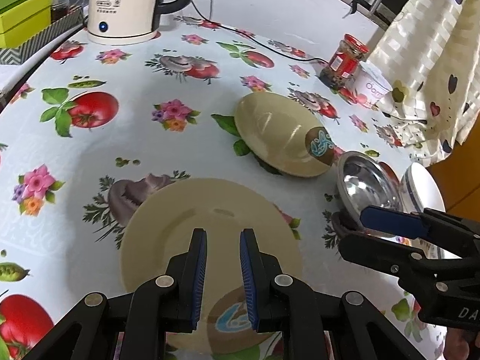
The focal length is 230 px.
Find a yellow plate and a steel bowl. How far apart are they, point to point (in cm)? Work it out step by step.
Yellow plate: at (274, 124), depth: about 31.1 cm
Steel bowl: at (362, 184), depth: about 29.8 cm
Gap in the image plane: about 15.8 cm
Depth gap = 31.1 - 29.8 = 1.3 cm
Distance = sqrt(gap in the image plane^2 + depth gap^2) = sqrt(15.8^2 + 1.3^2) = 15.9 cm
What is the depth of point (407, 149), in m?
0.566
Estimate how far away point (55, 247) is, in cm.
15.7
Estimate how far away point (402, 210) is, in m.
0.253
